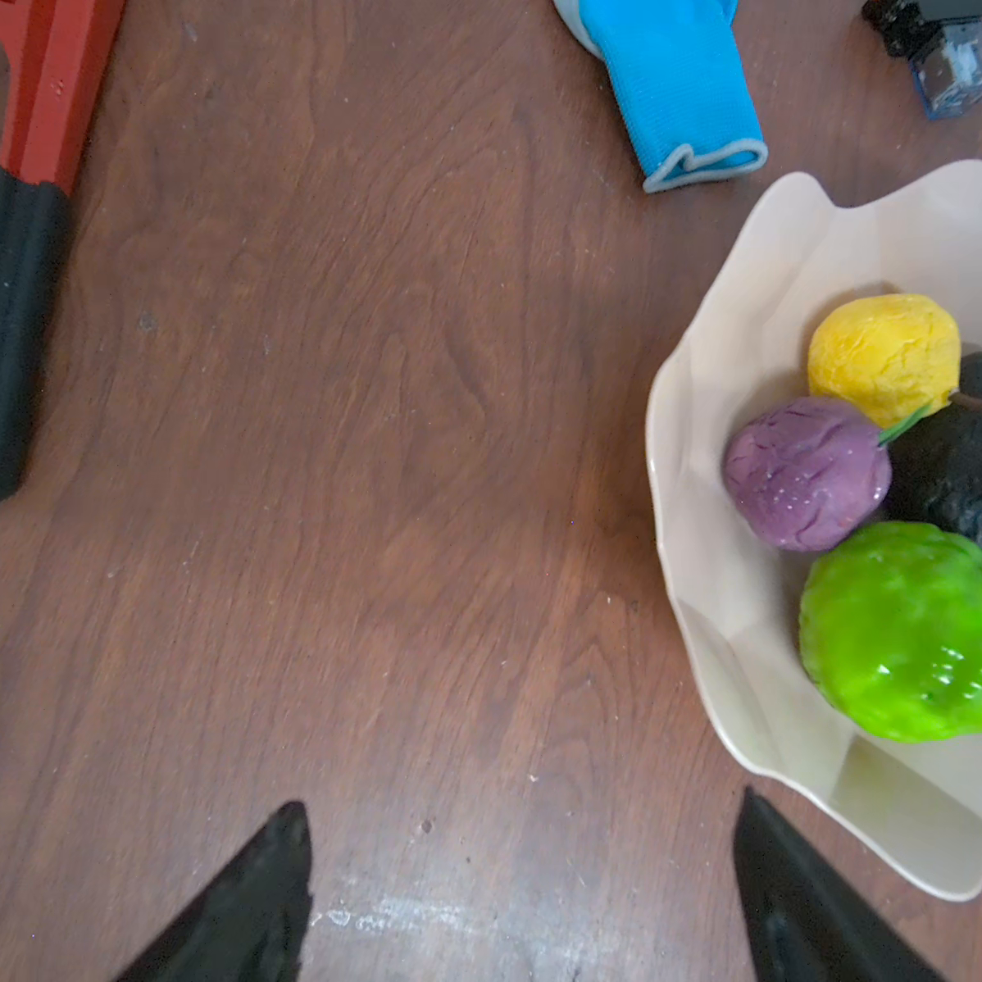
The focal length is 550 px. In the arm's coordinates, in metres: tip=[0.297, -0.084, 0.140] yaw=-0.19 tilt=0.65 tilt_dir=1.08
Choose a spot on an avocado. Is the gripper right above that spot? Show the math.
Avocado: pixel (979, 475)
Spot straight below the gripper: (448, 692)
Error right in the picture: about 0.207 m
Error up in the picture: about 0.080 m
Picture right, in the arm's axes = (cos(yaw), sin(yaw)) = (cos(-0.19), sin(-0.19)) = (0.982, -0.189)
Picture up, in the arm's axes = (-sin(yaw), cos(yaw)) = (0.189, 0.982)
Move = error right * picture right + error up * picture up = 0.207 * (0.982, -0.189) + 0.080 * (0.189, 0.982) = (0.218, 0.039) m
Target = tip + move = (0.297, -0.084) + (0.218, 0.039) = (0.515, -0.045) m
Length of the move = sqrt(0.218^2 + 0.039^2) = 0.221 m
Lined up (within 0.02 m)? 0.221 >= 0.02, so no
